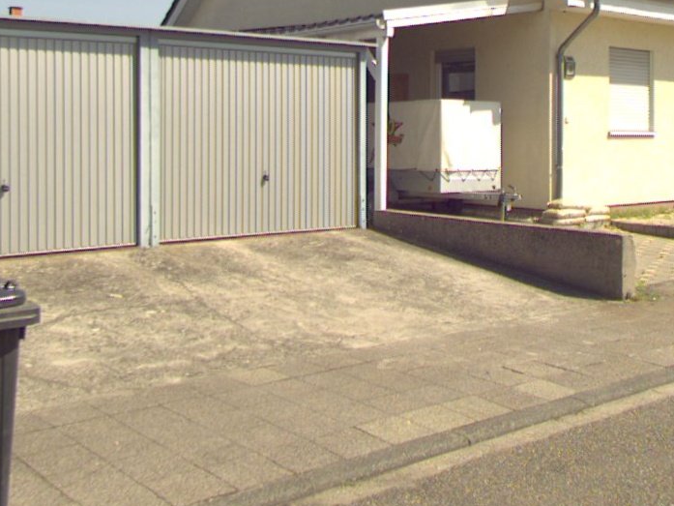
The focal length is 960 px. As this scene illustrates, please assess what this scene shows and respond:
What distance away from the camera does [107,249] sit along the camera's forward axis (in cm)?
897

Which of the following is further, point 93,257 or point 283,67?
point 283,67

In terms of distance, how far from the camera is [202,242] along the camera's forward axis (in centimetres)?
962

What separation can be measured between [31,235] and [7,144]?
0.81 meters

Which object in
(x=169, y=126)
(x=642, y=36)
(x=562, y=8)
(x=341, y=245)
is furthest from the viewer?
(x=642, y=36)

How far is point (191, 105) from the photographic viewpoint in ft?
31.1

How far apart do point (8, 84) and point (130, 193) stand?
1.54 meters

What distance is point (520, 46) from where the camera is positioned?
13352 millimetres

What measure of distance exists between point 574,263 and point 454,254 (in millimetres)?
1368

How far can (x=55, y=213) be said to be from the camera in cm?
867

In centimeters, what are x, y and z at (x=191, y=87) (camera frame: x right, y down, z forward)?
(-145, -158, 945)

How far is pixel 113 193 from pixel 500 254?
383 cm

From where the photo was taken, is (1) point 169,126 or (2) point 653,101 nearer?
(1) point 169,126

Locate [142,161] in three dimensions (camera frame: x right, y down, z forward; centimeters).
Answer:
(-187, -84, 915)

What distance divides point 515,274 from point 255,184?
2.80m

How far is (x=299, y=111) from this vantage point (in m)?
10.3

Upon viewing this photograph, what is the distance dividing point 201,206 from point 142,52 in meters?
1.60

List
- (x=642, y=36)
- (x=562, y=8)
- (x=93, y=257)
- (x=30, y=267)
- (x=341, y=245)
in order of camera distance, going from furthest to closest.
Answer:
1. (x=642, y=36)
2. (x=562, y=8)
3. (x=341, y=245)
4. (x=93, y=257)
5. (x=30, y=267)

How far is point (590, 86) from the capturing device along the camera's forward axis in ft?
44.4

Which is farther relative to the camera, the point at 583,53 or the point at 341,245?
the point at 583,53

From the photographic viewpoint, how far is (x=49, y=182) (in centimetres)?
861

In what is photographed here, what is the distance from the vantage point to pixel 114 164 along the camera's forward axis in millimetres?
8989

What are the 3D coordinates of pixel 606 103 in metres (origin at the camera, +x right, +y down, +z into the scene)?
(3.90, -2.09, 13.78)
